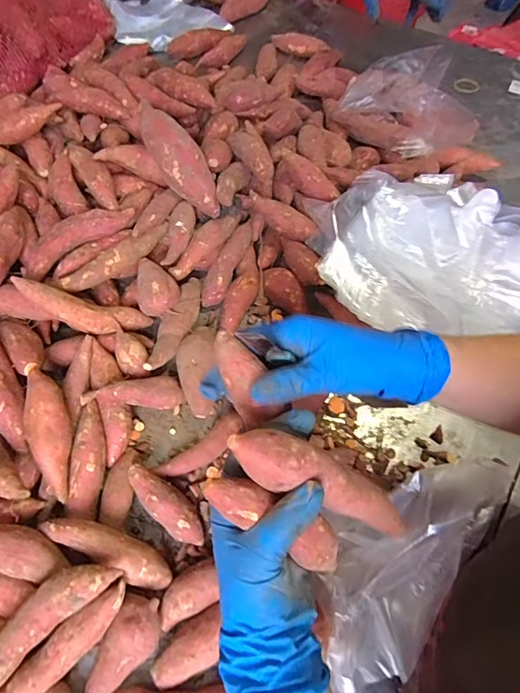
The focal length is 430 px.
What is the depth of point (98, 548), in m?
0.406
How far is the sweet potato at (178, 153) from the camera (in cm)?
58.6
